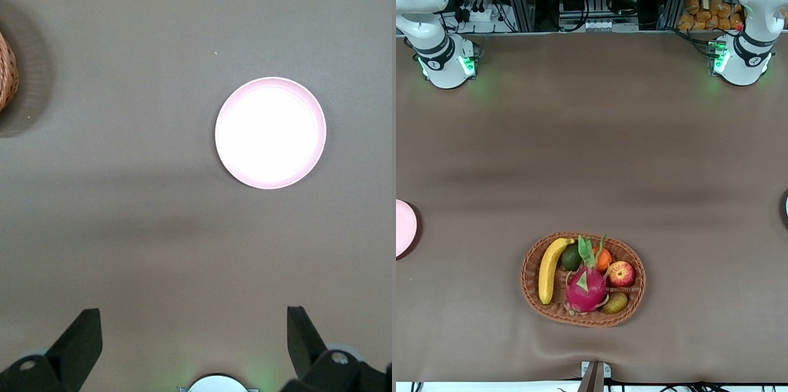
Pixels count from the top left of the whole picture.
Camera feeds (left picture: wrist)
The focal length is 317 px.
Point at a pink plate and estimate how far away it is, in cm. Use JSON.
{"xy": [270, 133], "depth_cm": 57.6}
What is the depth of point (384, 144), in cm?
58.0
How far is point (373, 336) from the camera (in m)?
0.67
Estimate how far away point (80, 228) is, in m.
0.65
